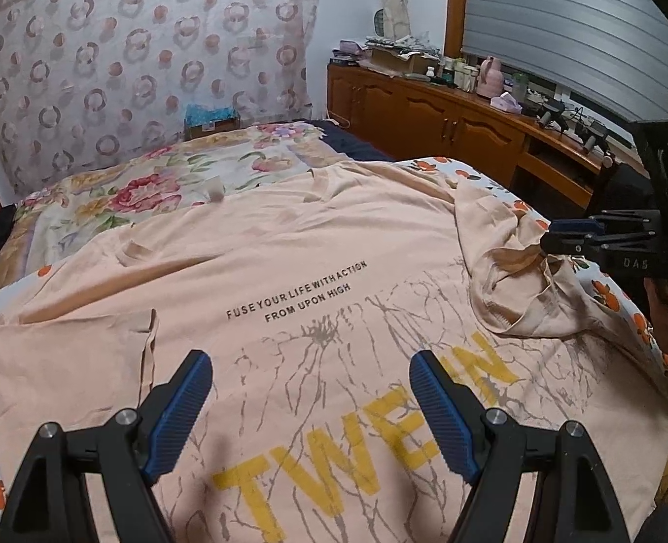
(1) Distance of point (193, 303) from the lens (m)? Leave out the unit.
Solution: 0.192
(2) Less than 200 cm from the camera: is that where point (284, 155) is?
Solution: Yep.
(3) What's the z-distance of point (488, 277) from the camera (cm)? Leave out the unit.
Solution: 22.9
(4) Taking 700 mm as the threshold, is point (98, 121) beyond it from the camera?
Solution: Yep.
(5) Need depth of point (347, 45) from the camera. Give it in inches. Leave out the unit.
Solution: 64.3
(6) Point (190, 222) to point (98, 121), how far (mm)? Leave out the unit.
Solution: 1817
